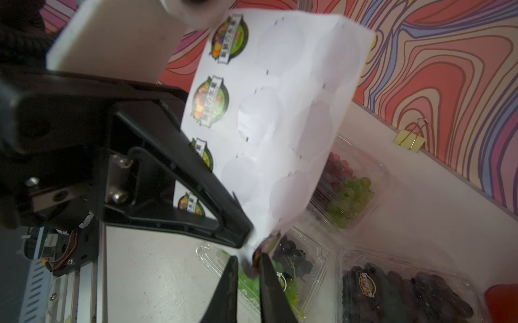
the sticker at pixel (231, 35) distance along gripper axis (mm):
36
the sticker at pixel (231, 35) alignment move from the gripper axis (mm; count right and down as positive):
[-10, -99]
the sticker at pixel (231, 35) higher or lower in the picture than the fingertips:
higher
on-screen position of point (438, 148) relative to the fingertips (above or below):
above
